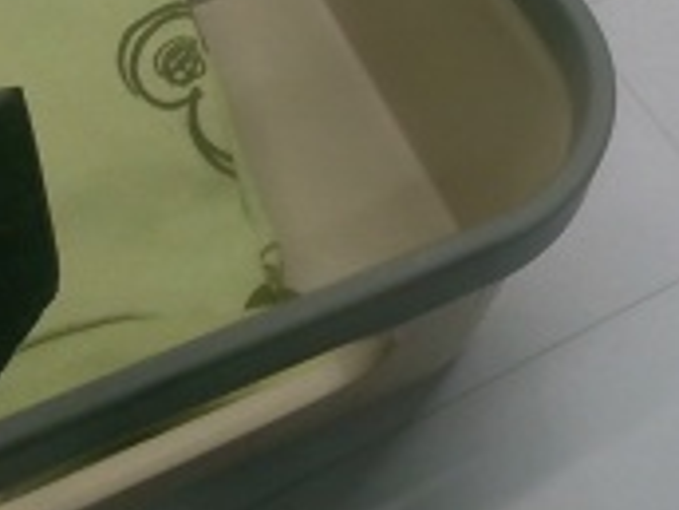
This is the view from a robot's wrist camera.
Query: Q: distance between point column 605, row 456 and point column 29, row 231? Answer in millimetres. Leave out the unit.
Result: 155
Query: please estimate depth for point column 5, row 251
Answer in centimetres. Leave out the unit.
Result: 8.4
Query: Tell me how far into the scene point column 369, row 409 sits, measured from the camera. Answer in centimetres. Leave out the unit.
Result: 20.5
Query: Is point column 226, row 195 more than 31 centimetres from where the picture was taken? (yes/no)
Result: no
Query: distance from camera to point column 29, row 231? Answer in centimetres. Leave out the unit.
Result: 8.8
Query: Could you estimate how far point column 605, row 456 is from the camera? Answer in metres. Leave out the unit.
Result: 0.201
